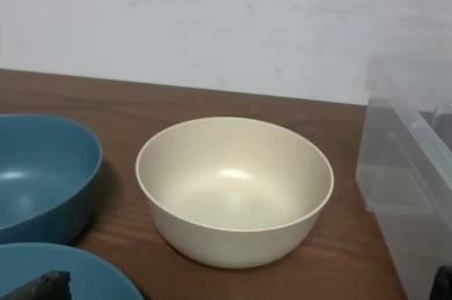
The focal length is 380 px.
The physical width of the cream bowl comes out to 15 cm.
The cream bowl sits 40 cm from the camera.
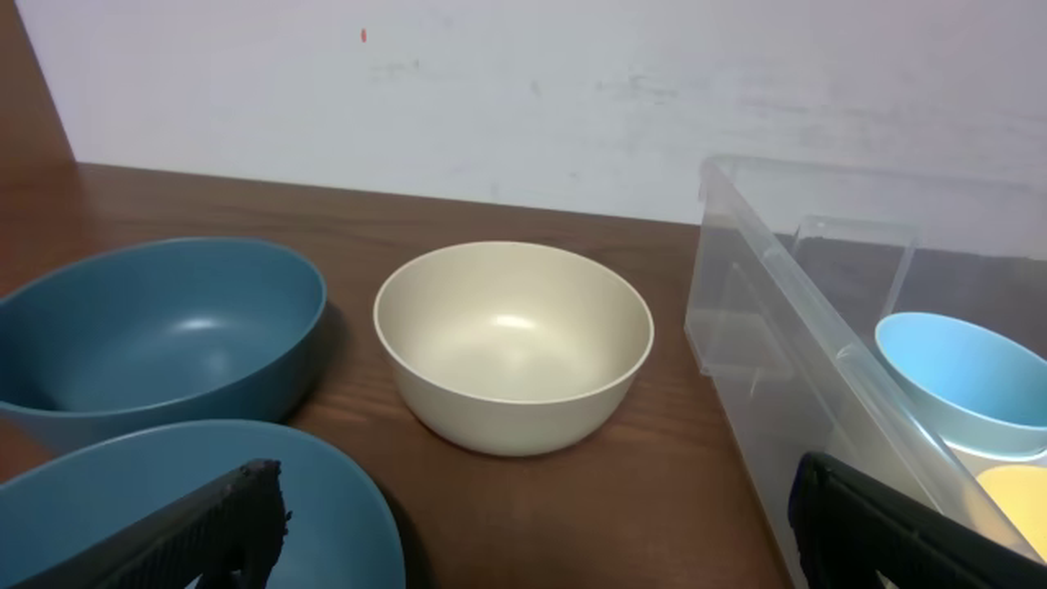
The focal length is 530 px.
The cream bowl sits 40 cm from the camera.
